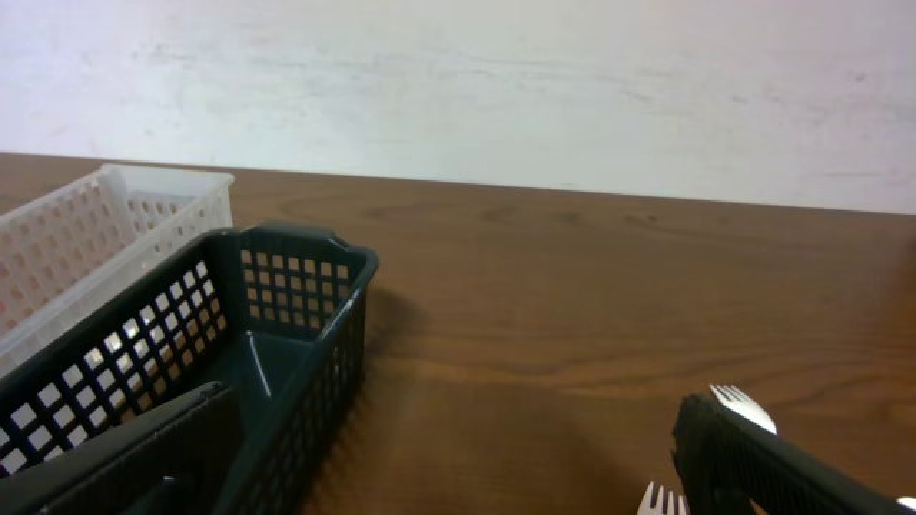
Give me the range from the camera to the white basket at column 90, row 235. 38.6 cm
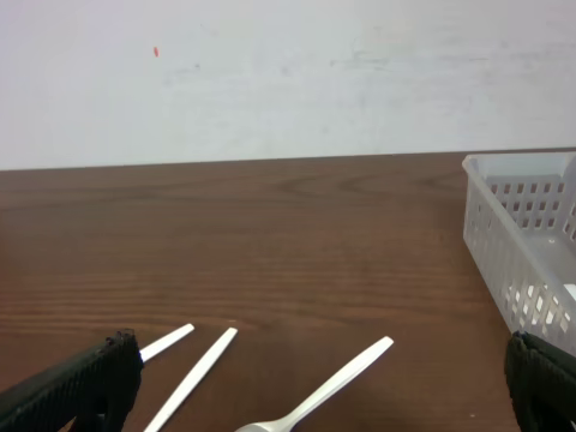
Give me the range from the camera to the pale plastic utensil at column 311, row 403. 26.1 cm
